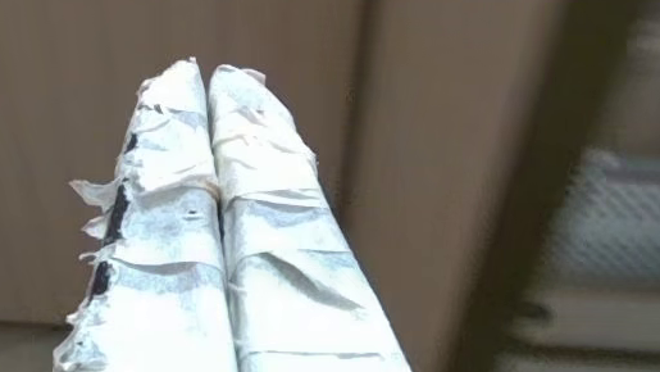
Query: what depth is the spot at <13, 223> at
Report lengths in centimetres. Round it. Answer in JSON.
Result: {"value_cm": 77}
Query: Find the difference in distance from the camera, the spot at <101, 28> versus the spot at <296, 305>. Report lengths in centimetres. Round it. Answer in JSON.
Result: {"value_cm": 51}
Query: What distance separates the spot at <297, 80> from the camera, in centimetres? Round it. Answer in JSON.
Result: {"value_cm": 65}
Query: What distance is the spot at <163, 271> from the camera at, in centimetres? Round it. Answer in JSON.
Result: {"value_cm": 8}
